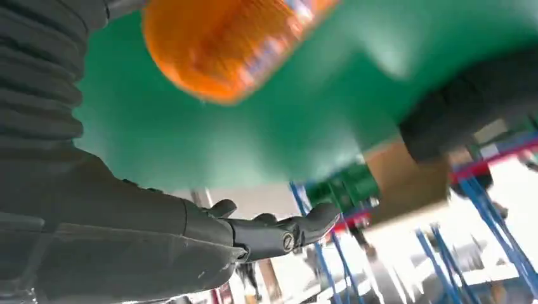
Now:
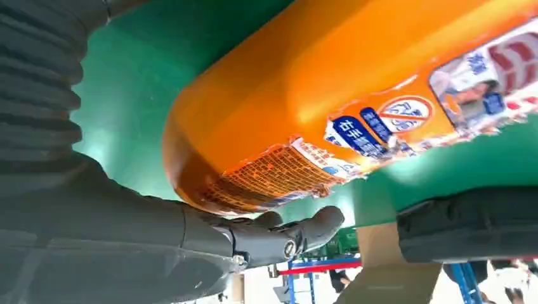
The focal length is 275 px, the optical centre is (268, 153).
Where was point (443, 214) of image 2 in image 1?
[440, 102]
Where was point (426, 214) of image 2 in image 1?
[424, 110]
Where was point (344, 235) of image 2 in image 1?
[353, 188]
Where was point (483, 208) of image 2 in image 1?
[471, 81]
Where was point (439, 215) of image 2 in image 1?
[436, 103]
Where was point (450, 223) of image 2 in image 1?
[447, 108]
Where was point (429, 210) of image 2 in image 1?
[425, 106]
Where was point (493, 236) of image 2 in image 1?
[486, 101]
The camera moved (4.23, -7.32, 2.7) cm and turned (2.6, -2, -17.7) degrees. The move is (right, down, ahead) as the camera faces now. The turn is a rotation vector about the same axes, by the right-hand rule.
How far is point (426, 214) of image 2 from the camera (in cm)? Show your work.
In image 1: (424, 110)
Lens distortion: small
With the camera's turn undone = (424, 110) rotated by (-2.6, 2, 17.7) degrees = (440, 173)
Shift in y = 173 - 214 = -41 px
Pixels from centre = 173 - 153 = 20 px
Depth = (focal length * move down - pixels from centre * move ahead) / shift = (275 * (-7.32) - 20 * 2.7) / (-41) = (-2013 - 54) / (-41) = -2067 / (-41) = 50.4 cm
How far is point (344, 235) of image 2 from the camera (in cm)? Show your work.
In image 1: (353, 188)
Lens distortion: small
With the camera's turn undone = (353, 188) rotated by (-2.6, 2, 17.7) degrees = (347, 227)
Shift in y = 227 - 235 = -8 px, too small to triangulate
Depth: about 265.7 cm
